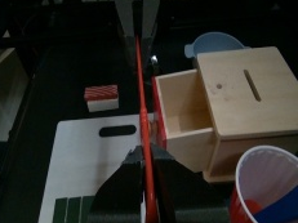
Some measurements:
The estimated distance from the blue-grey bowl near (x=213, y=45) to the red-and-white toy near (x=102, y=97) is 0.308 metres.
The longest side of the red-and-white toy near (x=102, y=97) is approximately 0.070 metres.
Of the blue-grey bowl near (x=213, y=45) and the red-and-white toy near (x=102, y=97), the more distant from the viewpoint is the blue-grey bowl.
